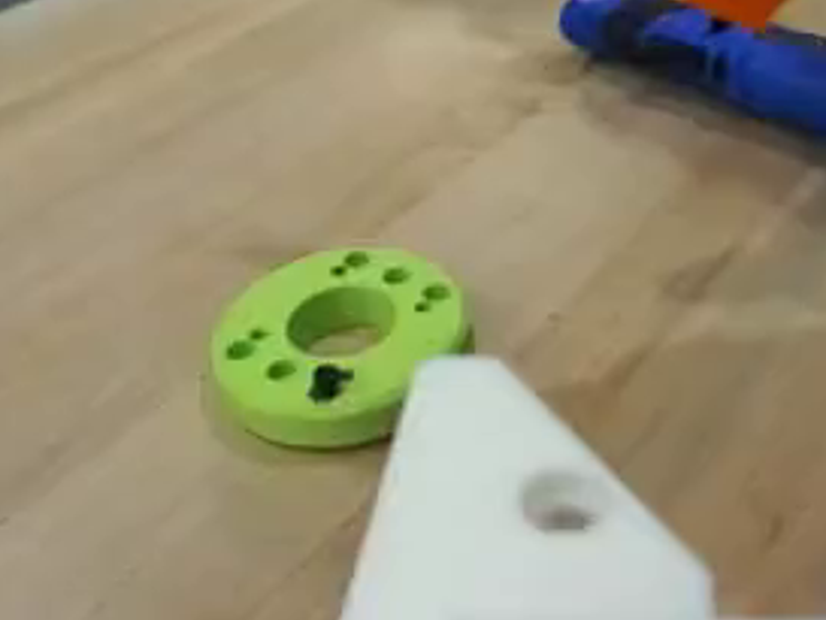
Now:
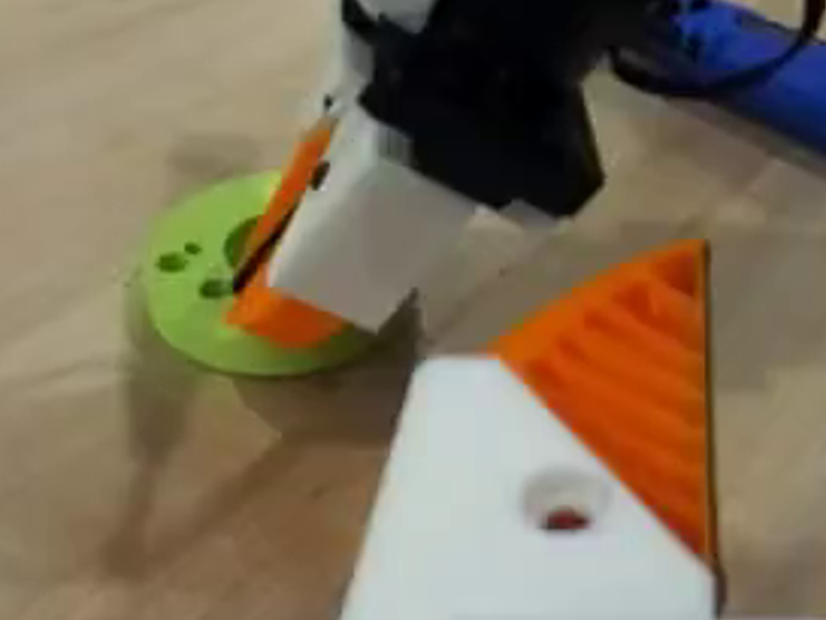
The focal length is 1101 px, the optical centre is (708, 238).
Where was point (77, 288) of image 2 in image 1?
[158, 388]
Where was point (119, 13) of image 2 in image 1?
[174, 119]
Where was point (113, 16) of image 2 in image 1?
[169, 122]
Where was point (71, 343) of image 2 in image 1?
[157, 440]
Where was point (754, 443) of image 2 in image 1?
[816, 455]
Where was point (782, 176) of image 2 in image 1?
[822, 184]
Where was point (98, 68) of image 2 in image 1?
[159, 174]
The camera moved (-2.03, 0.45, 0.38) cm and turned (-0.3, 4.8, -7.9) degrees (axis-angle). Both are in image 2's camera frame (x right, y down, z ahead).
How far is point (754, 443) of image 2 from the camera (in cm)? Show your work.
Match in image 1: (816, 455)
Lens distortion: small
Corrected for the turn = (816, 455) rotated by (0.3, -4.8, 7.9) degrees = (693, 455)
Disparity in x = 693 - 754 = -61 px
Pixels from centre = 693 - 708 = -15 px
Depth = (focal length * move right - pixels from centre * move ahead) / disparity = (1101 * (-2.03) - (-15) * 0.38) / (-61) = (-2235.03 - (-5.7)) / (-61) = -2229.33 / (-61) = 36.5 cm
